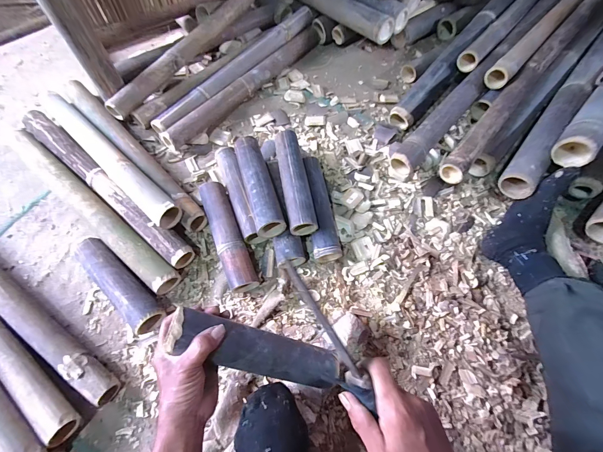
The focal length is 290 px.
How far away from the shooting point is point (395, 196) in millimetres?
734

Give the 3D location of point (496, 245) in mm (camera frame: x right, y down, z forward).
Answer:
(425, 43, 642)

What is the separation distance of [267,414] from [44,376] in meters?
0.394

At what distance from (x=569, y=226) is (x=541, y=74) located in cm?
40.0

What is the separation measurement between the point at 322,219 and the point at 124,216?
44.0cm

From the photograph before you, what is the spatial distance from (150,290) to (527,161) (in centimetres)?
82.7

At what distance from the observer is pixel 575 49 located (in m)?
0.837

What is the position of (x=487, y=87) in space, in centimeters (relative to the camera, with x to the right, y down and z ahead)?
(49.4, -36.7, 78.2)

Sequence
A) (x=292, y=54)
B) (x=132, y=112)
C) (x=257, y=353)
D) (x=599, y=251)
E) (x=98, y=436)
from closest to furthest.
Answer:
(x=257, y=353), (x=98, y=436), (x=599, y=251), (x=132, y=112), (x=292, y=54)

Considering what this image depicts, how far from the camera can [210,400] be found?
1.271 ft

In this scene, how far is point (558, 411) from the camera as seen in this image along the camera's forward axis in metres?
0.446

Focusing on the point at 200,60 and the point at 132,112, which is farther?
the point at 200,60

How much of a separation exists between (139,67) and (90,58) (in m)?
0.202

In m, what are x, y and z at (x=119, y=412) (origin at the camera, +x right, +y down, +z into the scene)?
(-0.322, 0.331, 0.523)

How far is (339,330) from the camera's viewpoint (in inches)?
21.13

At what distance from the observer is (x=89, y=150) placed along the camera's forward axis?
0.725 m

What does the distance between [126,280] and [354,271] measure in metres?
0.465

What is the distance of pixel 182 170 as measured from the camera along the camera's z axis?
30.62 inches

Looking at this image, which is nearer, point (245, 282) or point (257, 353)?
point (257, 353)

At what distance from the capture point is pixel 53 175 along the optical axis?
697 millimetres

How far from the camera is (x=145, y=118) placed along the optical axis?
80.2cm

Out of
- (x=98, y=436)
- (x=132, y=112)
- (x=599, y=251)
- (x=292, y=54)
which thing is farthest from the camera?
(x=292, y=54)

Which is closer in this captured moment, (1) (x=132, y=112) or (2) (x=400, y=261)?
(2) (x=400, y=261)
